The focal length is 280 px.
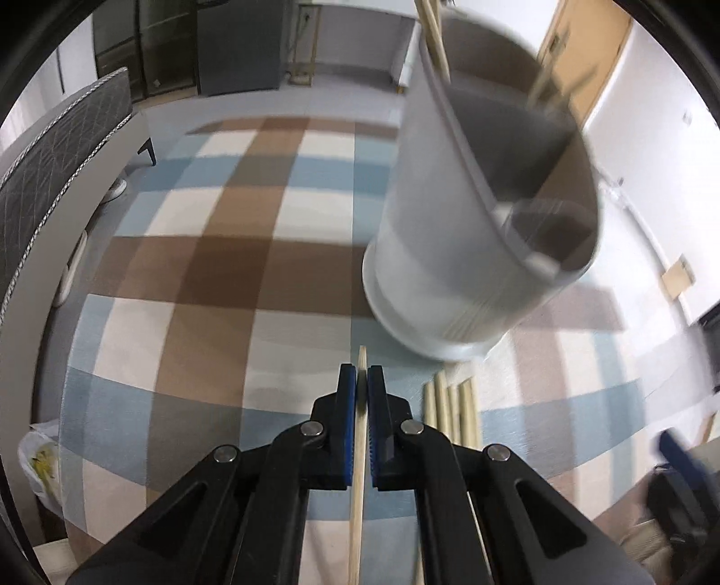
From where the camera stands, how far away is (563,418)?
0.184 metres

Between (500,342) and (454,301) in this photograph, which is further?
(500,342)

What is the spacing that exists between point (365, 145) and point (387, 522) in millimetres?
394

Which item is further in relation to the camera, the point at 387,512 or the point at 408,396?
the point at 408,396

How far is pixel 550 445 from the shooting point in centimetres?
17.1

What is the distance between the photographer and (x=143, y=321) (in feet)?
0.548

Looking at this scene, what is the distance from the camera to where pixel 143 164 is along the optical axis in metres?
0.745

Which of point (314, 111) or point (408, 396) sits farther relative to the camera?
point (314, 111)

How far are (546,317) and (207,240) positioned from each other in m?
0.327

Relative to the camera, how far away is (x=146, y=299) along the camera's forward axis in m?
0.175

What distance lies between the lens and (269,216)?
0.766 feet

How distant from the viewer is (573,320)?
240mm

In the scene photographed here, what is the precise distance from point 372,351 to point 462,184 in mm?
128

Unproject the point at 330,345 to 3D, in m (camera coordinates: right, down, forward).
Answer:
(-0.019, 0.026, 0.187)

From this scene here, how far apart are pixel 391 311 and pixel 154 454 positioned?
18.9cm

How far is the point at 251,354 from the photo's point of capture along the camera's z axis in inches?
6.84

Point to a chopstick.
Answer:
(357,454)

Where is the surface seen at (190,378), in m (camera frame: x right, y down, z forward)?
(-0.113, 0.048, 0.157)
